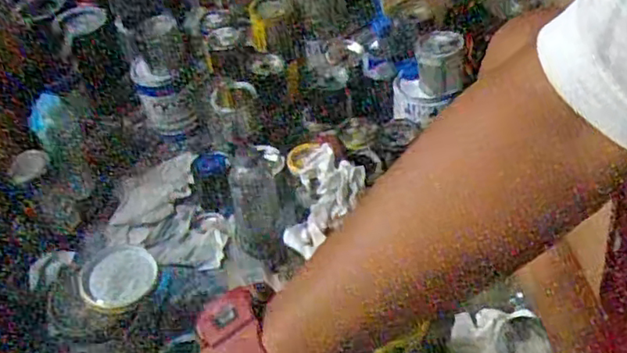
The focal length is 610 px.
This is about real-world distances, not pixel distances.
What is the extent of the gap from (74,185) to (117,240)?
0.12 m

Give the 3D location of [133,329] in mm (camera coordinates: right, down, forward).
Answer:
(-211, 180, 714)

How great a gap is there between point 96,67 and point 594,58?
931mm

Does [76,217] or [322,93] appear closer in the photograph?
[76,217]

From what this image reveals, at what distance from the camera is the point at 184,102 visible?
107.5cm

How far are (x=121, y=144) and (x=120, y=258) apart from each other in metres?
0.35

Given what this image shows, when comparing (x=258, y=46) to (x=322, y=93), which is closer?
(x=322, y=93)

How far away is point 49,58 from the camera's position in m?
1.03

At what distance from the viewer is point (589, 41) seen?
277 millimetres

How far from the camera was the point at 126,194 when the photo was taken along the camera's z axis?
1.00 meters

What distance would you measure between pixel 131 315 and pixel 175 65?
0.48 metres

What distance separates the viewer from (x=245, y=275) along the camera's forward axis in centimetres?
89.1

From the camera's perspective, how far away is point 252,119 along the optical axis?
3.307 ft

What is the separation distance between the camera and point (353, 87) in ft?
3.34

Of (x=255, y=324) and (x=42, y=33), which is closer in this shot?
(x=255, y=324)

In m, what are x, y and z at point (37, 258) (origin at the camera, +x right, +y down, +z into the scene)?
(-0.384, 0.114, 0.848)

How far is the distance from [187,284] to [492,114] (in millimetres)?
634

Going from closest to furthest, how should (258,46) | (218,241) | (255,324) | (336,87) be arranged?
(255,324), (218,241), (336,87), (258,46)

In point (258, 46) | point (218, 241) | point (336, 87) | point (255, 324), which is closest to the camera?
point (255, 324)

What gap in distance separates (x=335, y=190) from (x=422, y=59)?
0.849 ft

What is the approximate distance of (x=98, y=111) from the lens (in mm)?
1048

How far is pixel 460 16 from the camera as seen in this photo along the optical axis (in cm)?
101.1

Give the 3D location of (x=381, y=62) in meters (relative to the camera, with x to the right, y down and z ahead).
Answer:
(0.114, -0.190, 1.014)
